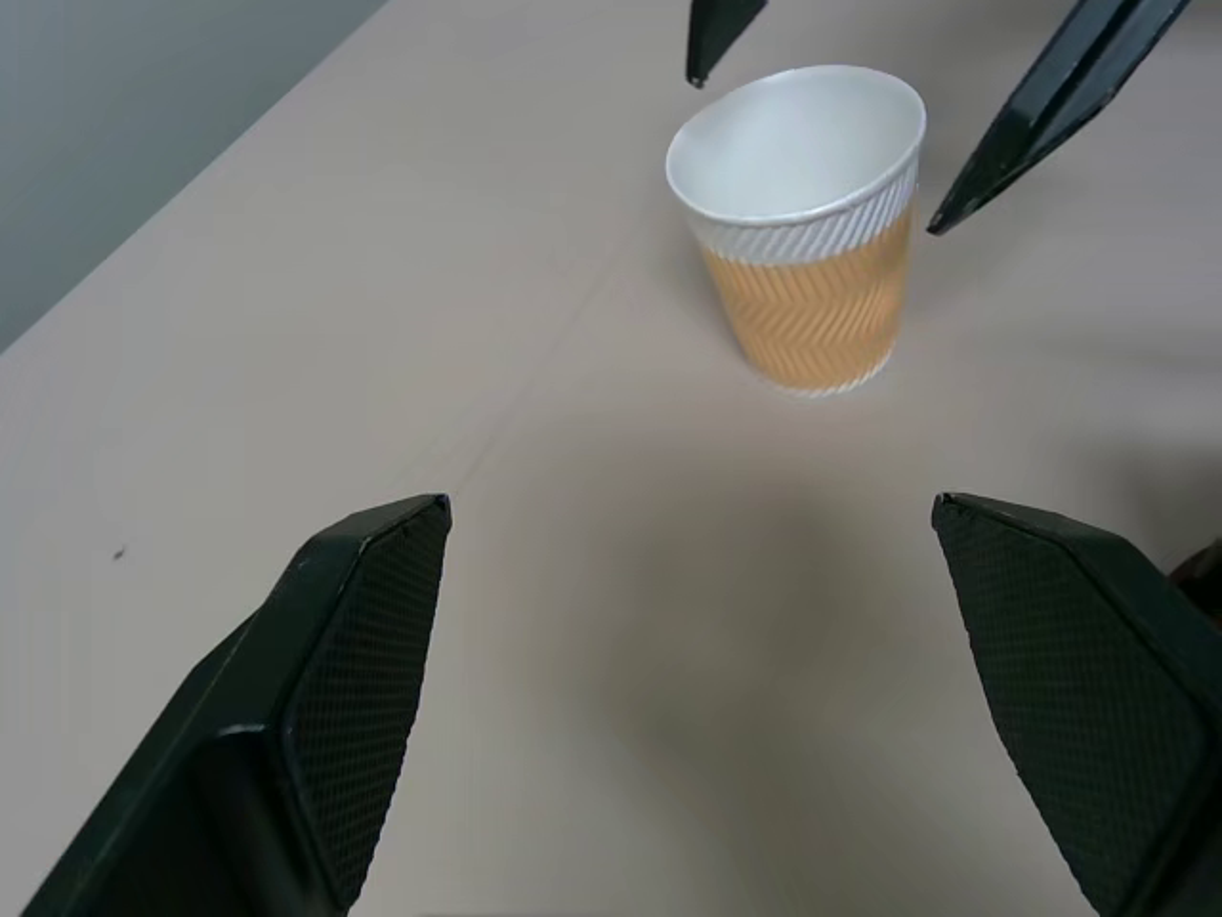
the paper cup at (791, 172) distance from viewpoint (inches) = 9.7
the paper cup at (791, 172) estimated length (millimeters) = 98
